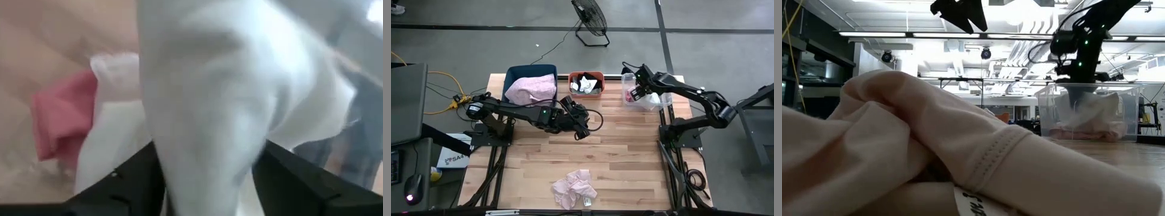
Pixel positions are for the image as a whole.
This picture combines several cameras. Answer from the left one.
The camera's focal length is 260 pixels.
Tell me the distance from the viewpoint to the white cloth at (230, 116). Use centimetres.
7.8 centimetres
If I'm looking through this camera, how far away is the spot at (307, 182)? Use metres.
0.066 metres
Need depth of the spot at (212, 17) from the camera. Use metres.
0.084 metres
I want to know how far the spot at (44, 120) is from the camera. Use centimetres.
15.8 centimetres
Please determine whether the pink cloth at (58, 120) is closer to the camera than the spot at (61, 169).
Yes
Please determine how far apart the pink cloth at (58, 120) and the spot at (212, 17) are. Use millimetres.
122 millimetres
